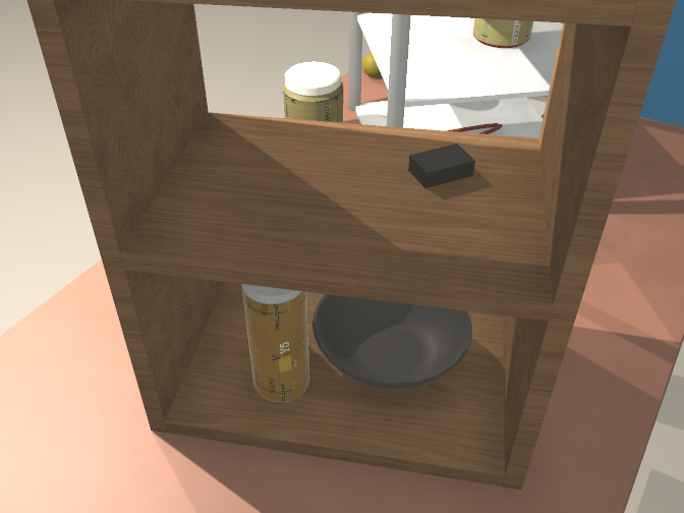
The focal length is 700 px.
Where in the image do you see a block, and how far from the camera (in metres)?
[441, 165], 0.555 metres

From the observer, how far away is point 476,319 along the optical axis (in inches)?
28.60

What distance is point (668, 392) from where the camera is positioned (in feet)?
5.610

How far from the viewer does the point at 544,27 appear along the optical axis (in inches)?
37.57

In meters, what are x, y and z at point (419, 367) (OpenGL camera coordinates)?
(0.074, -0.106, -0.670)

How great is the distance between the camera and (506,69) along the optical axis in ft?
2.823

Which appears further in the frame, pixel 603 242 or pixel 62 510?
pixel 603 242

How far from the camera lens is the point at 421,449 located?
60.7cm

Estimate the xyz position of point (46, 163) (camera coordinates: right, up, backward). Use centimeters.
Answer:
(-106.0, 33.4, -246.3)

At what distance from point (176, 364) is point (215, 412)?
0.186 feet

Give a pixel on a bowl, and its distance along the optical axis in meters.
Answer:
(390, 340), 0.697 meters

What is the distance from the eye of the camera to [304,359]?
62.2cm

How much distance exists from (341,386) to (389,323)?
92 mm

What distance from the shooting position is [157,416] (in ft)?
2.036

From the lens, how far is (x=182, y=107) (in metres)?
0.584

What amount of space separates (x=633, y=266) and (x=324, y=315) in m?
0.377

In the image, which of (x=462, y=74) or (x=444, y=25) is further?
(x=444, y=25)

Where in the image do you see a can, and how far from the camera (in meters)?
(277,341), 0.585 meters

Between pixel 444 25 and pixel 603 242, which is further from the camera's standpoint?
pixel 444 25

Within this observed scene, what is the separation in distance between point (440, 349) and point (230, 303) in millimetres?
225
